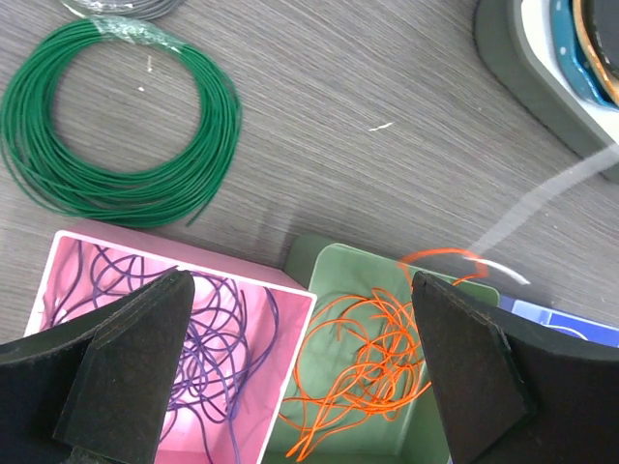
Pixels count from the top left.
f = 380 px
Lining my fingers up with the green tray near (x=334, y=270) takes a sideways move of 2.5 centimeters right.
Along the camera's viewing axis, the green tray is 32.7 centimeters out.
Along the gripper's pointing direction, the green coil lies ahead of the fingertips by 10.7 centimeters.
The lateral offset of the green coil from the gripper fingertips is 10.1 centimeters left.
